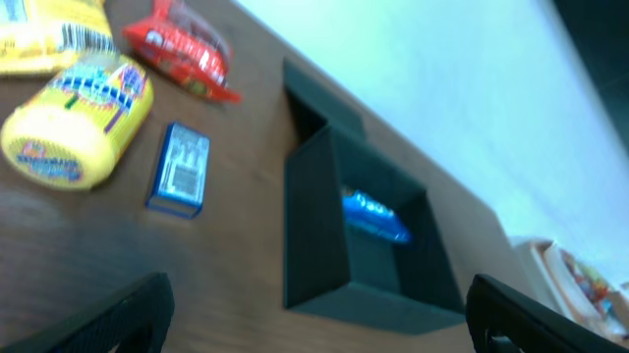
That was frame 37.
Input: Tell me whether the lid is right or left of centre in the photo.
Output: Left.
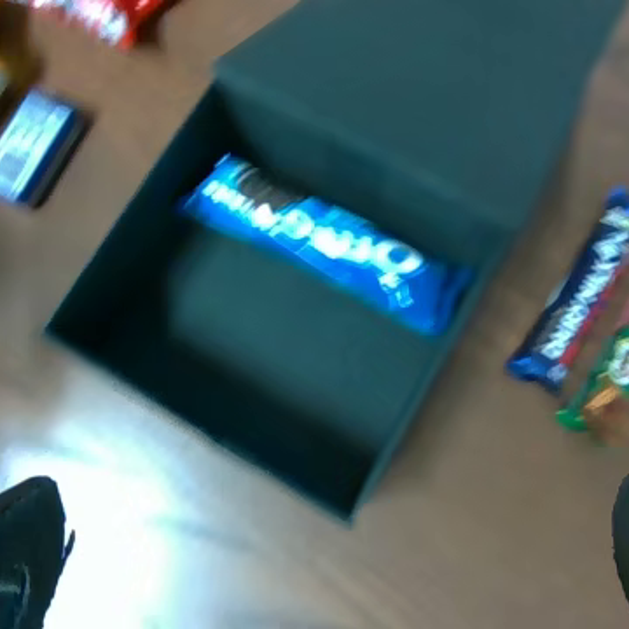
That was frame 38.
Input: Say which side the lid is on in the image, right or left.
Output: Right.
